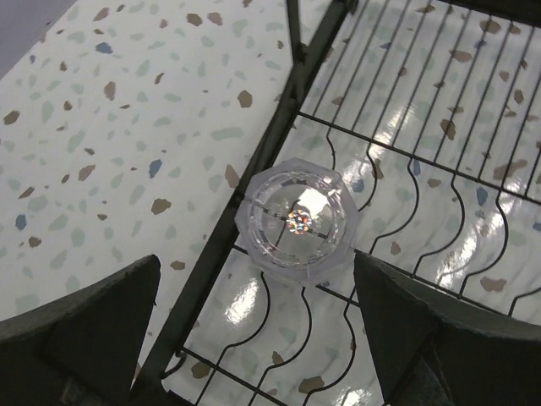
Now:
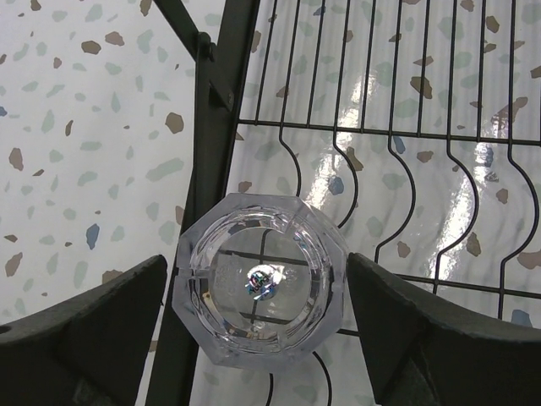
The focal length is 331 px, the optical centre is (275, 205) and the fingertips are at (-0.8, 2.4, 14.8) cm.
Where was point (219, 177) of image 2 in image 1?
[272, 150]
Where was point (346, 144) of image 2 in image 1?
[375, 155]
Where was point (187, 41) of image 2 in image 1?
[293, 46]
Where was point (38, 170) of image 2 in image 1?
[125, 104]
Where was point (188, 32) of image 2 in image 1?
[294, 42]
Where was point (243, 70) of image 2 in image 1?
[314, 75]
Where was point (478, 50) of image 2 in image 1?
[499, 113]
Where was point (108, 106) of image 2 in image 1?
[195, 70]
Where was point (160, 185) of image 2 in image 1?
[219, 144]
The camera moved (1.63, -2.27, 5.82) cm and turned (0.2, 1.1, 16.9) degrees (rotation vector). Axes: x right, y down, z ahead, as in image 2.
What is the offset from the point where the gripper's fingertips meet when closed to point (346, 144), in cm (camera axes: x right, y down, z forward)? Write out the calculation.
Match in image 1: (375, 155)
Lens distortion: small
Corrected for the turn = (375, 155) rotated by (-0.2, -1.1, -16.9) degrees = (350, 131)
Parallax in y = 131 − 144 = -13 px
Pixels from centre = 131 − 205 = -74 px
Depth = (focal length × move down − pixels from centre × move ahead) ÷ parallax = (331 × (-2.27) − (-74) × 5.82) ÷ (-13) = (-751.37 − (-430.68)) ÷ (-13) = -320.69 ÷ (-13) = 24.7 cm
Right of the camera = (x − centre x) × depth ÷ focal length = (346 − 275) × 24.7 ÷ 331 = 5.3 cm
Down from the camera = (y − centre y) × depth ÷ focal length = (144 − 205) × 24.7 ÷ 331 = -4.6 cm
Offset = (right, down, depth) − fingertips = (5.3, -4.6, 24.7) − (-0.8, 2.4, 14.8) = (6.1, -7.0, 9.9) cm
Would the fingertips close on that exact spot? no
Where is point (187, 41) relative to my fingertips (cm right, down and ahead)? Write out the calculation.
Match in image 1: (293, 46)
Lens distortion: small
Corrected for the turn = (293, 46) rotated by (-0.2, -1.1, -16.9) degrees = (240, 50)
Parallax in x = 240 − 187 = 53 px
Pixels from centre = 240 − 275 = -35 px
Depth = (focal length × move right − pixels from centre × move ahead) ÷ parallax = (331 × 1.63 − (-35) × 5.82) ÷ 53 = (539.53 − (-203.7)) ÷ 53 = 743.23 ÷ 53 = 14.0 cm
Right of the camera = (x − centre x) × depth ÷ focal length = (187 − 275) × 14.0 ÷ 331 = -3.7 cm
Down from the camera = (y − centre y) × depth ÷ focal length = (41 − 205) × 14.0 ÷ 331 = -6.9 cm
Offset = (right, down, depth) − fingertips = (-3.7, -6.9, 14.0) − (-0.8, 2.4, 14.8) = (-2.9, -9.3, -0.8) cm
Would the fingertips close on that exact spot? no
